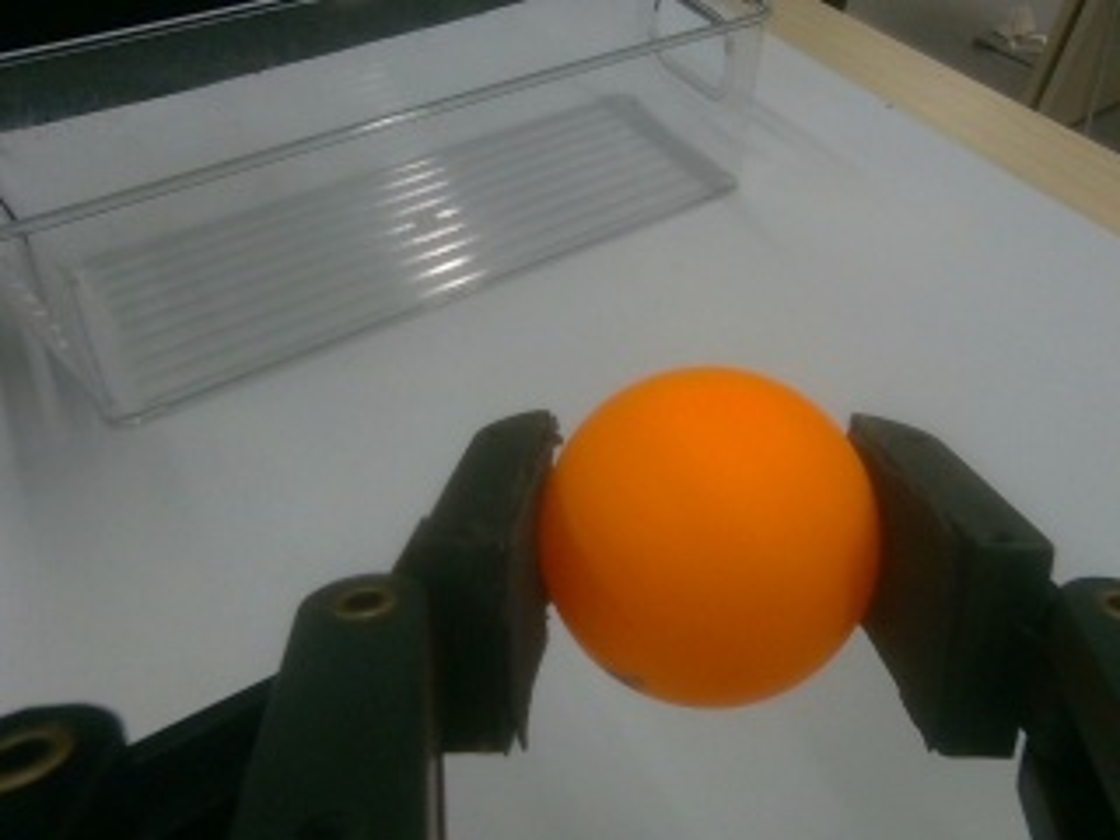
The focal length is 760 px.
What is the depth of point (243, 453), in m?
0.231
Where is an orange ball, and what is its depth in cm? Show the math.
Location: (708, 502)
Edges: (708, 369), (708, 705)
Size in pixels = 705 - 369 = 336 px
Real size: about 3.6 cm
Distance = focal length * real size / size in pixels = 760 * 3.6 / 336 = 8.1 cm
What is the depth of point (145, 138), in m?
0.272
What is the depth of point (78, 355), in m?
0.219
